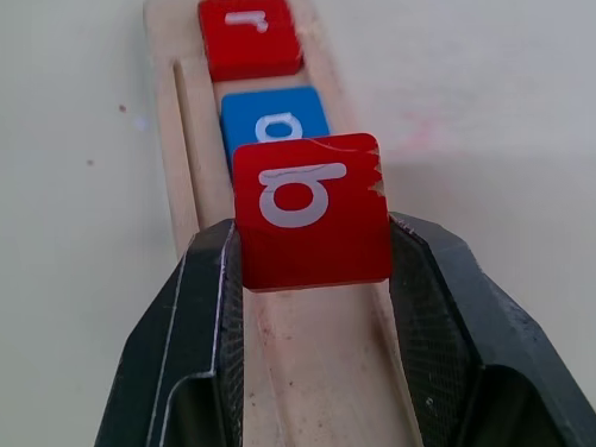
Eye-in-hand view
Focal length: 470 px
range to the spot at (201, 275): 0.074 metres
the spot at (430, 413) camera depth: 0.072 metres
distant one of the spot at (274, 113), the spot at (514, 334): The spot at (274, 113)
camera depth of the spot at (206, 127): 0.136 metres
